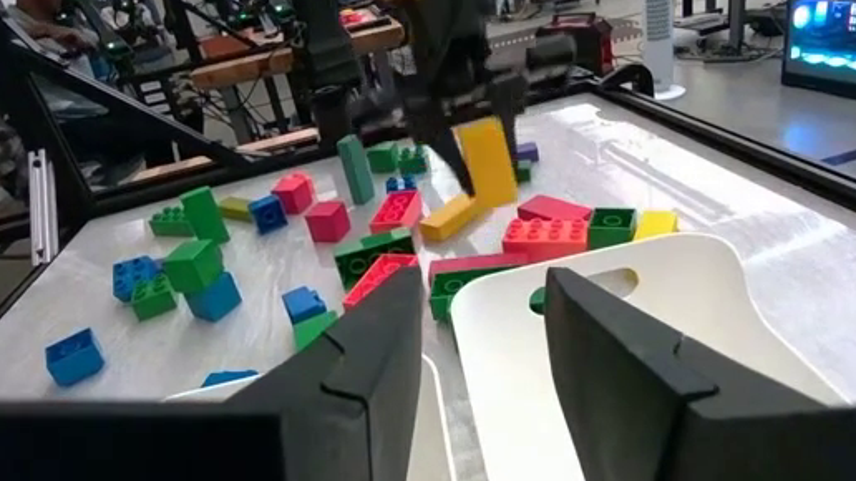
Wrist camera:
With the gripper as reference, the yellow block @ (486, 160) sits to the right.
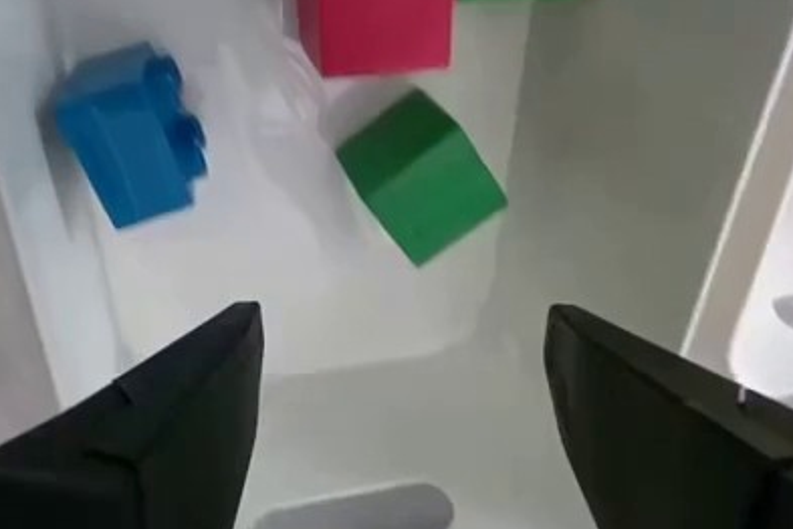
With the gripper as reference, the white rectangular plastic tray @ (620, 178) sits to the right.
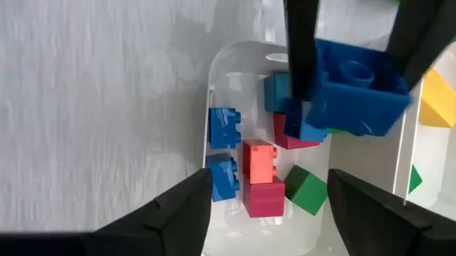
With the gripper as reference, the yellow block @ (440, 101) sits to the right.
